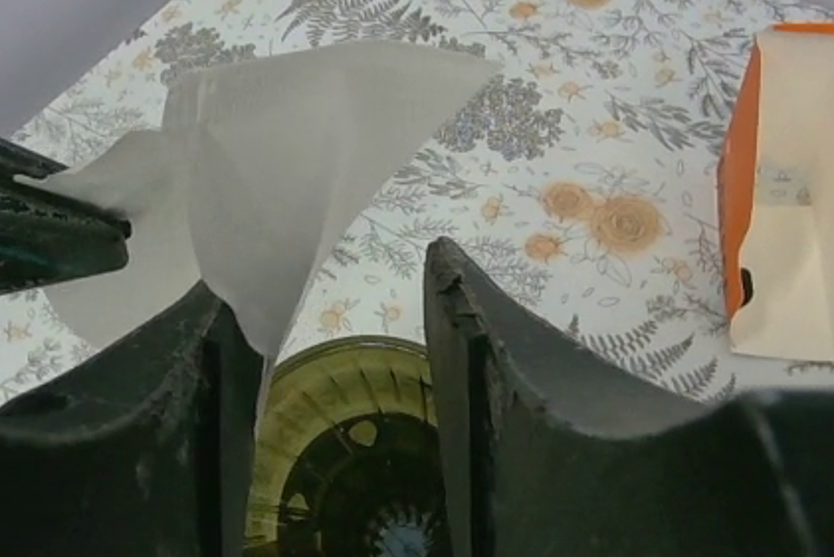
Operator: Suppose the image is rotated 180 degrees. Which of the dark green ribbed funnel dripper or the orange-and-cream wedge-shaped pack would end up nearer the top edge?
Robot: the dark green ribbed funnel dripper
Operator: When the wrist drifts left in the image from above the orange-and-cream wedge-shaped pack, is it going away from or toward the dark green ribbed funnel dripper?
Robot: toward
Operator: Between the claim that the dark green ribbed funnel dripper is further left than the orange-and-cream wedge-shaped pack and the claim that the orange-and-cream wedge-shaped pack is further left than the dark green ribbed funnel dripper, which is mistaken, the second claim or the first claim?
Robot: the second claim
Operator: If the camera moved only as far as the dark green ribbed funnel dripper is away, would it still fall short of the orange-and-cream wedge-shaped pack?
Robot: yes
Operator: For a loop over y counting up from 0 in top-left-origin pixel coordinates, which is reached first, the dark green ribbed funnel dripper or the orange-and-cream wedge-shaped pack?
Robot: the orange-and-cream wedge-shaped pack
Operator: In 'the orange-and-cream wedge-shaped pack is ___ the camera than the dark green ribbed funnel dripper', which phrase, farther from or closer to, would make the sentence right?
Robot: farther from
